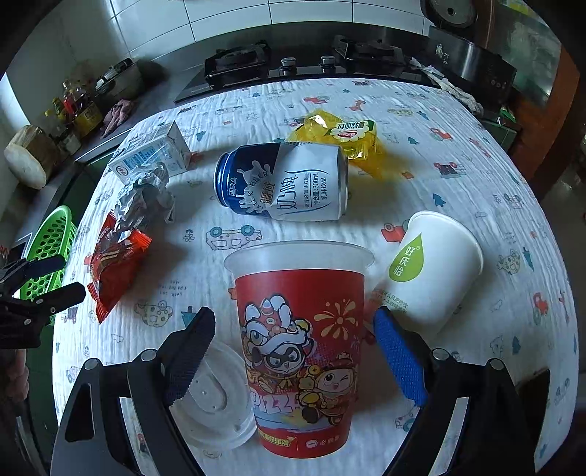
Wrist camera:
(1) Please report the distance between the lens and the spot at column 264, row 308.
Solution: approximately 9.7 cm
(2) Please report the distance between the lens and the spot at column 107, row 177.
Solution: approximately 30.5 cm
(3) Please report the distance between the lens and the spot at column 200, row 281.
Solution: approximately 18.9 cm
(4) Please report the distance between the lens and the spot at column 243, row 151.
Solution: approximately 17.6 cm
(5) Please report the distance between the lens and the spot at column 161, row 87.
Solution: approximately 58.0 cm
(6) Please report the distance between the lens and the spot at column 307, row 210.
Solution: approximately 17.0 cm
